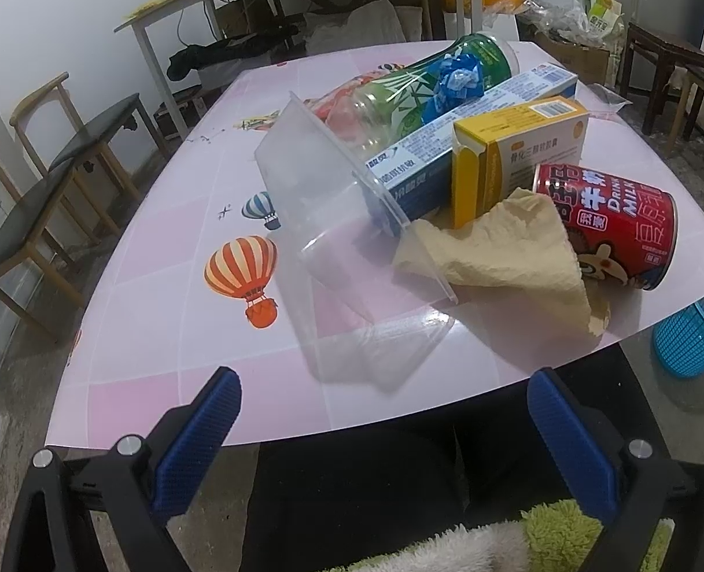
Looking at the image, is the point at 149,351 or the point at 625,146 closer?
the point at 149,351

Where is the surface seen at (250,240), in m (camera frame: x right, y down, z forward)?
(-0.079, -0.034, 0.267)

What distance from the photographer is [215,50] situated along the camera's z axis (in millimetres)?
1005

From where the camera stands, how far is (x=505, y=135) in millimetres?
170

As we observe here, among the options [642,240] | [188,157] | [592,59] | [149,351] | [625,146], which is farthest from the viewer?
[592,59]

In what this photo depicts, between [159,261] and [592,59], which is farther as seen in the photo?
[592,59]

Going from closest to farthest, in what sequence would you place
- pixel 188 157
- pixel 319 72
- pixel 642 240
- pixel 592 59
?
1. pixel 642 240
2. pixel 188 157
3. pixel 319 72
4. pixel 592 59

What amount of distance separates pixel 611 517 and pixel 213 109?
63.6 cm

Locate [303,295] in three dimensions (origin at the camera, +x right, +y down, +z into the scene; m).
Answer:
(-0.031, 0.006, 0.224)

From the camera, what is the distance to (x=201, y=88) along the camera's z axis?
1409mm

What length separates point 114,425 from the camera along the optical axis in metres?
0.19

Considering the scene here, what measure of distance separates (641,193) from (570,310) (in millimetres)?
81

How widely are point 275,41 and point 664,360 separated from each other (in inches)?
58.82

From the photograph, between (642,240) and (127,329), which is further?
(127,329)

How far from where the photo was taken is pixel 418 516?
163mm

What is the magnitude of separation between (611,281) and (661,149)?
1.37m

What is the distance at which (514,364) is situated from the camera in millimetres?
177

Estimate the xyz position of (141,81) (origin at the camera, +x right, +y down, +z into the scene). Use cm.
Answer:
(-106.4, -98.3, 130.6)

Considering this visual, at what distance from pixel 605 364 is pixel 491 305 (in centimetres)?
8.8

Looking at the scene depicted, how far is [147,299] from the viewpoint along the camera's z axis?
0.25m

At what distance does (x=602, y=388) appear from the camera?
0.17 m

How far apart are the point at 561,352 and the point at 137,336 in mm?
285

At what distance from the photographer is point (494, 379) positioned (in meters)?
0.18
